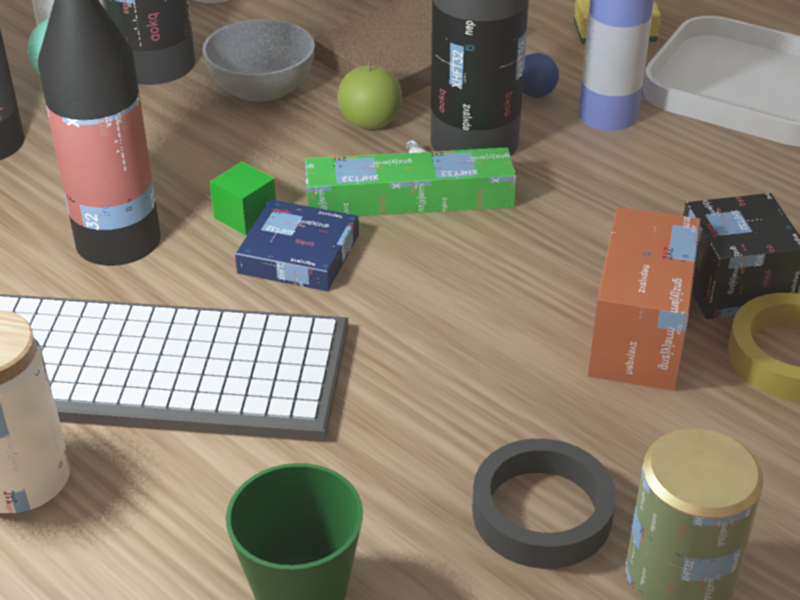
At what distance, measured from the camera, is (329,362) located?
103.0cm

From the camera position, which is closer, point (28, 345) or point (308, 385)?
point (28, 345)

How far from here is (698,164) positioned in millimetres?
1262

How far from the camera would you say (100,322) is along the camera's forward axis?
3.493ft

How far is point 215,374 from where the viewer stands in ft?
3.333

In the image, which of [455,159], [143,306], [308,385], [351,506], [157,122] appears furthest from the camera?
[157,122]

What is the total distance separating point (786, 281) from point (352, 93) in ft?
1.489

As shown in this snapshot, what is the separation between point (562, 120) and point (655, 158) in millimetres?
108

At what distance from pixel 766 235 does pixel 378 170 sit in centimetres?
34.8

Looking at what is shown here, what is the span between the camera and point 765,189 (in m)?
1.230

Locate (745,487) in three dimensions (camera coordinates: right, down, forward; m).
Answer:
(0.212, 0.115, 0.804)

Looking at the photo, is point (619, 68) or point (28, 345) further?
point (619, 68)

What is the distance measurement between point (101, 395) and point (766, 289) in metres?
0.542

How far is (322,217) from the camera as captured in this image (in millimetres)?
1160

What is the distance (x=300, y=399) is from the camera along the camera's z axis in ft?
3.270

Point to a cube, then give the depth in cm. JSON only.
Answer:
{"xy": [241, 196], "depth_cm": 115.4}

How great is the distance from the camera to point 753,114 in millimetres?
1287

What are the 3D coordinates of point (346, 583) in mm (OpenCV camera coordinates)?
(-35, 185, 852)
